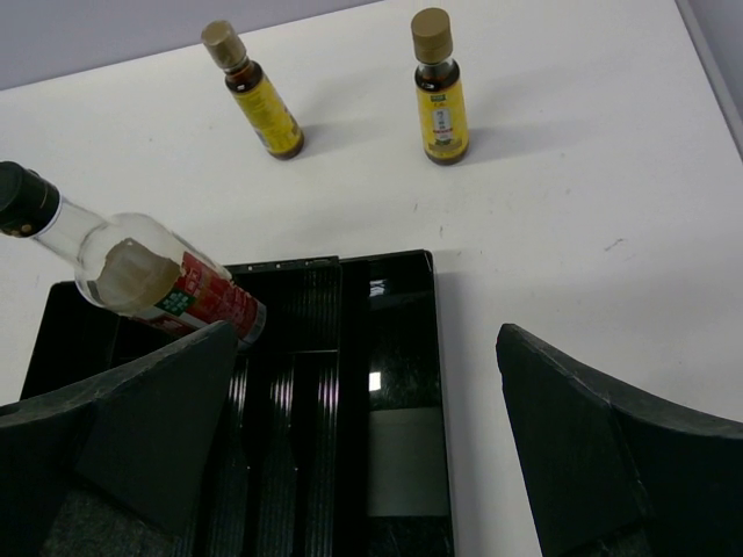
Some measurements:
axial distance tip to the black lid at column 29, row 200: 78 millimeters
the black lid at column 29, row 200 left/right of gripper: Left
